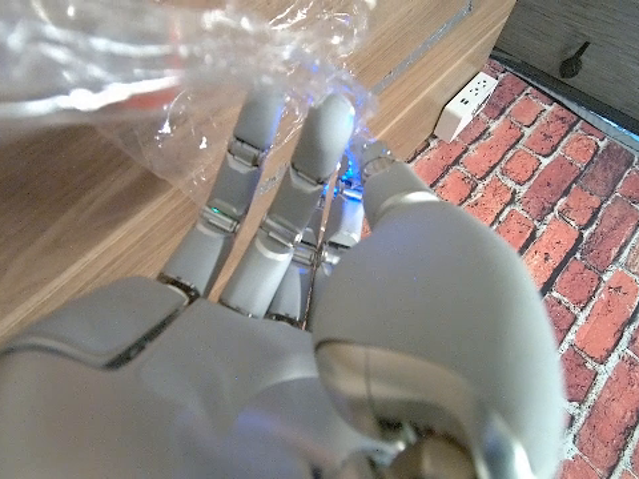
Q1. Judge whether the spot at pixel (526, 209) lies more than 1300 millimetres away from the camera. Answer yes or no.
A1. no

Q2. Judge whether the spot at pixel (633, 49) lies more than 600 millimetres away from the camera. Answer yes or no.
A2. yes

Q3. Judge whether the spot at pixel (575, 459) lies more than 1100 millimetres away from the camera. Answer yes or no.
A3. no

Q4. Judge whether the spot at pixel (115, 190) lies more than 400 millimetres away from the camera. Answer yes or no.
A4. no

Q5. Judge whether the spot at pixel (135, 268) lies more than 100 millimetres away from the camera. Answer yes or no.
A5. yes

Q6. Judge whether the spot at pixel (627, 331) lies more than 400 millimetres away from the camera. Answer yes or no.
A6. yes

